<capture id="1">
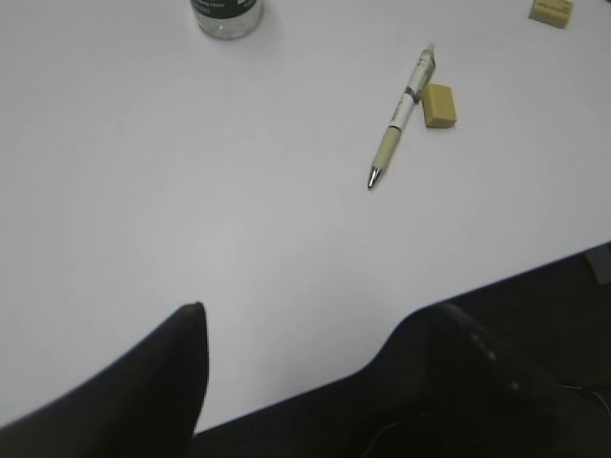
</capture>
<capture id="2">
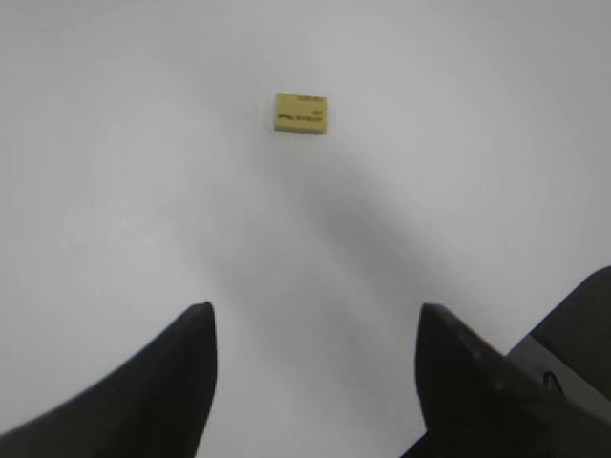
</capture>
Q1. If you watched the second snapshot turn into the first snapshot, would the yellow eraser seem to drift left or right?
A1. Right.

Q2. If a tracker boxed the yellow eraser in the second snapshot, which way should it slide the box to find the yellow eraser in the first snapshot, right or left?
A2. Right.

